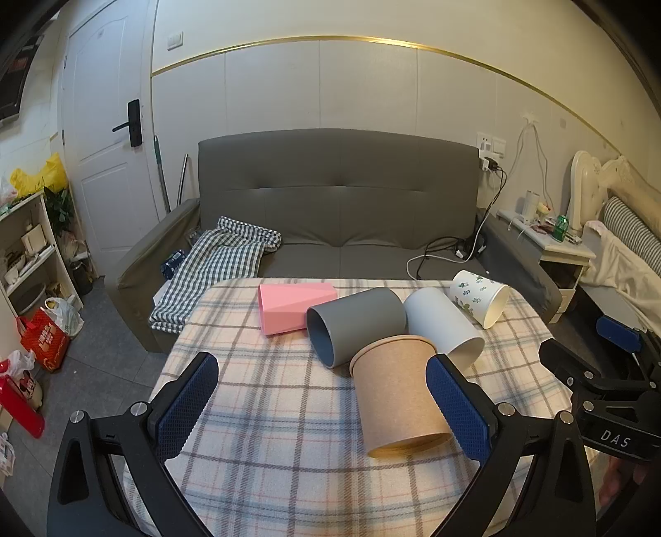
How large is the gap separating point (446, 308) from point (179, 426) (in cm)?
27.4

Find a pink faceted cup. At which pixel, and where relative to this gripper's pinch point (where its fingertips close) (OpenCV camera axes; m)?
(293, 305), offset (-0.032, -0.008, 0.164)

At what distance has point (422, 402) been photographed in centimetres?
16.1

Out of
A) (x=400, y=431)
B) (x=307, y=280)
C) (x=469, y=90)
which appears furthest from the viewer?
(x=469, y=90)

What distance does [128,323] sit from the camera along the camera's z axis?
639 mm

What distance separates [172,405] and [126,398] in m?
1.00

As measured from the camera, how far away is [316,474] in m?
0.18

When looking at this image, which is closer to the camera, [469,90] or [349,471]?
[349,471]

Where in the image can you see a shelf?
(29, 247)

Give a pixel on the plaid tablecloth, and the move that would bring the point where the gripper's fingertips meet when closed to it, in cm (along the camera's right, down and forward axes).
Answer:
(264, 413), offset (-5.7, 9.7, 9.8)

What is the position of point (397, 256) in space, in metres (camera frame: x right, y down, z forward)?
(0.284, -0.097, 0.911)

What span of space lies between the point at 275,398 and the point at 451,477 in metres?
0.20

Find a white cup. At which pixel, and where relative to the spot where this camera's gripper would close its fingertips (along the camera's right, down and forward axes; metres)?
[444, 326], offset (0.132, 0.012, 0.115)

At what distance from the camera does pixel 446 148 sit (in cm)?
78.9

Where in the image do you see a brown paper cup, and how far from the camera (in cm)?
(396, 396), 17.0 cm

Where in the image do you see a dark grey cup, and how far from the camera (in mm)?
(355,326), 255 mm

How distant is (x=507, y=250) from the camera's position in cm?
71.6

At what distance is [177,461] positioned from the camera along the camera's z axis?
169mm

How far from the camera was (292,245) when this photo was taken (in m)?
0.96

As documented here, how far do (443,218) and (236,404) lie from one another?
96.8 cm

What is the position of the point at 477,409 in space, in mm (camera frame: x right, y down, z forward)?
(51, 42, 64)

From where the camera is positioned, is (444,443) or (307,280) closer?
(444,443)

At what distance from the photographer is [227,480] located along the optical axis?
0.16 metres
